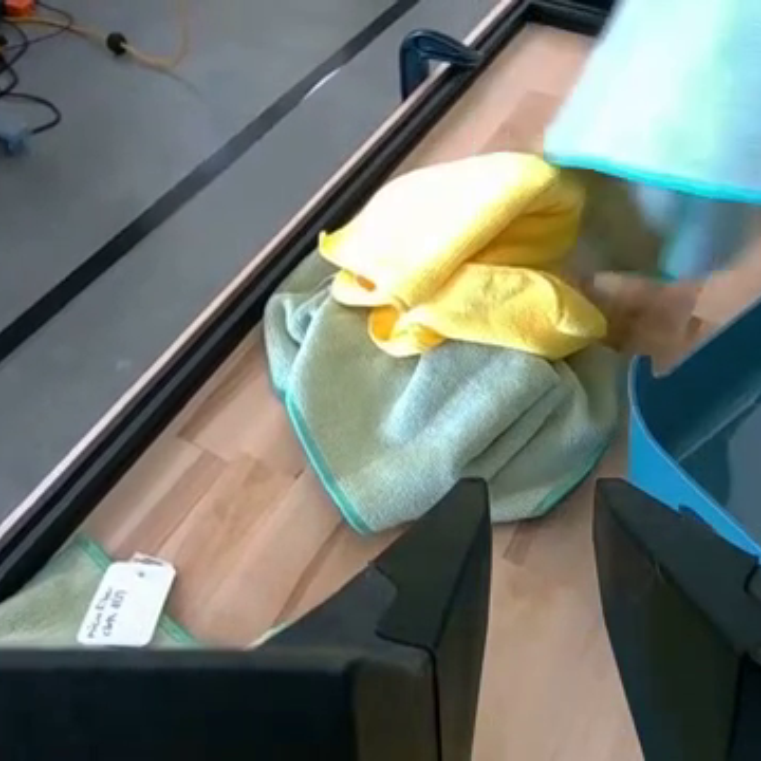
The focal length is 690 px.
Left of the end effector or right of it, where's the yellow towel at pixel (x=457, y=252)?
left

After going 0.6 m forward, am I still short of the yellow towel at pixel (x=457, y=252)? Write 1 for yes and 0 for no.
0

